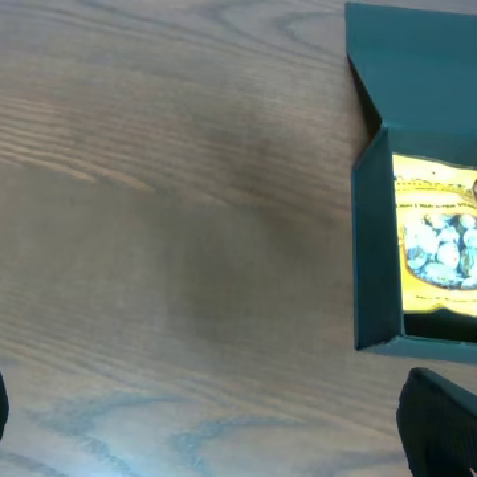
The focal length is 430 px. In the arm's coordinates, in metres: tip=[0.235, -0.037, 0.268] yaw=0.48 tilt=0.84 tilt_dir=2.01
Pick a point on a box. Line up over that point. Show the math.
Box: pixel (459, 110)
Spot straight below the gripper: (182, 407)
Offset right in the picture ≈ 0.251 m
Offset up in the picture ≈ 0.259 m
Picture right, in the arm's axes = (cos(yaw), sin(yaw)) = (cos(0.48), sin(0.48)) = (0.887, 0.462)
Picture up, in the arm's axes = (-sin(yaw), cos(yaw)) = (-0.462, 0.887)
Move = offset right * picture right + offset up * picture up = 0.251 * (0.887, 0.462) + 0.259 * (-0.462, 0.887) = (0.103, 0.346) m
Target = tip + move = (0.235, -0.037) + (0.103, 0.346) = (0.338, 0.309) m
Length of the move = sqrt(0.103^2 + 0.346^2) = 0.361 m
Already lined up (within 0.02 m)? 0.361 >= 0.02, so no
